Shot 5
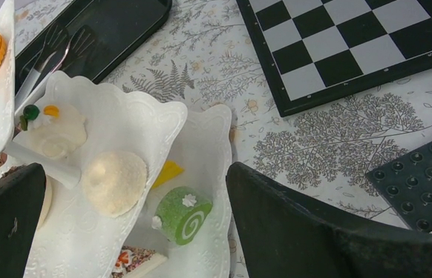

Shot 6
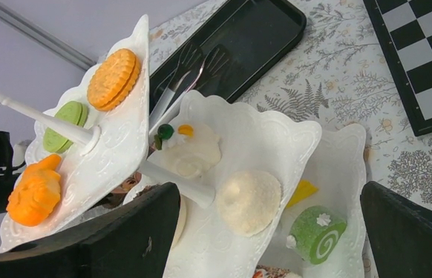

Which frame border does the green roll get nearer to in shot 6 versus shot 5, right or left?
Right.
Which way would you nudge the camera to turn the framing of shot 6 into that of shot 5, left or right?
Right.
